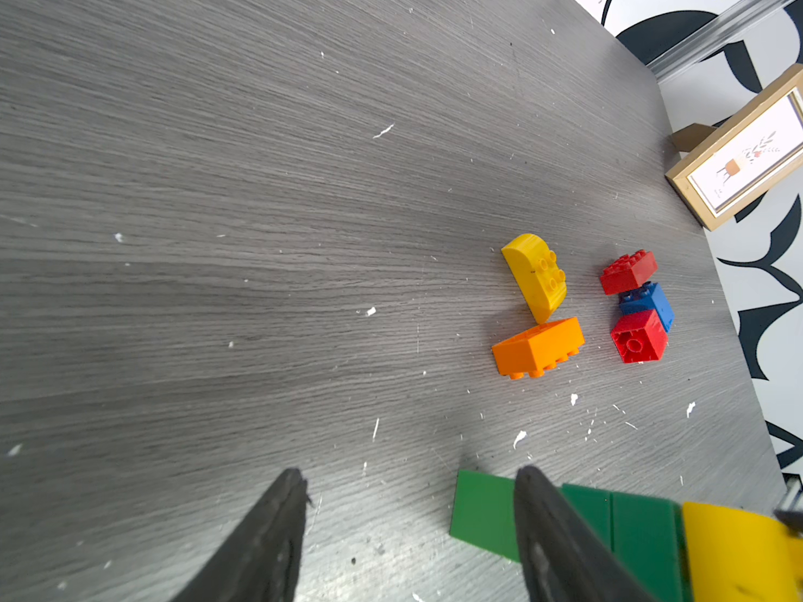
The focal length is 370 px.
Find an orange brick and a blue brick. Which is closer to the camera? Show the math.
Orange brick: pixel (541, 347), depth: about 23.0 cm
Blue brick: pixel (642, 300), depth: about 36.2 cm
Depths: 23.0 < 36.2
Closer: orange brick
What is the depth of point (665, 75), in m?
0.753
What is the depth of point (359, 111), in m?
0.235
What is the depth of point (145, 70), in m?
0.165
